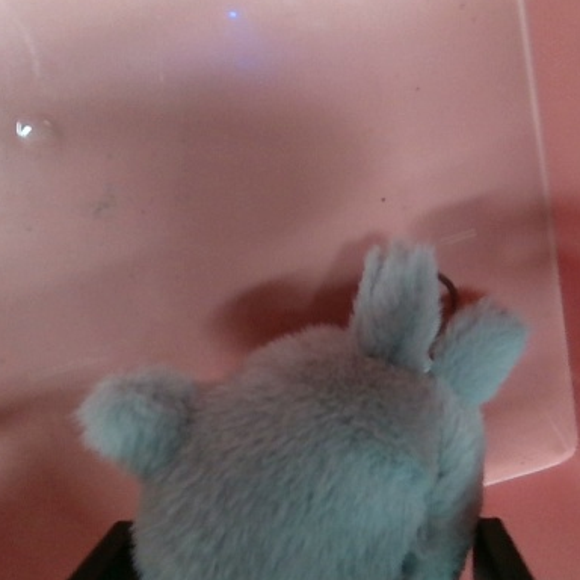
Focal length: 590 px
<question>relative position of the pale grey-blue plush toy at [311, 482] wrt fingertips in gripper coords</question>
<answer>3 mm right, then 33 mm up, then 46 mm back</answer>
